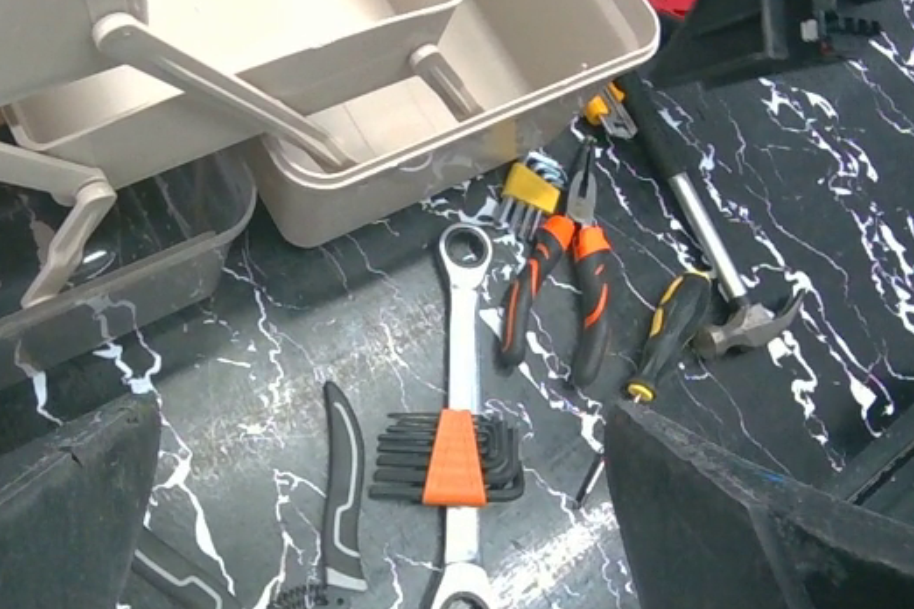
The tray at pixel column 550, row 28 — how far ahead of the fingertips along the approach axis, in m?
About 0.330 metres.
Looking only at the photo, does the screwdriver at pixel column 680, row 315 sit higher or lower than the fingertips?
The screwdriver at pixel column 680, row 315 is higher in the photo.
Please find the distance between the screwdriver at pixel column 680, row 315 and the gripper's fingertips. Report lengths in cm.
The gap is 34.1 centimetres.
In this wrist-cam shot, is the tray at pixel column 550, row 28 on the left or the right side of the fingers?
The tray at pixel column 550, row 28? right.
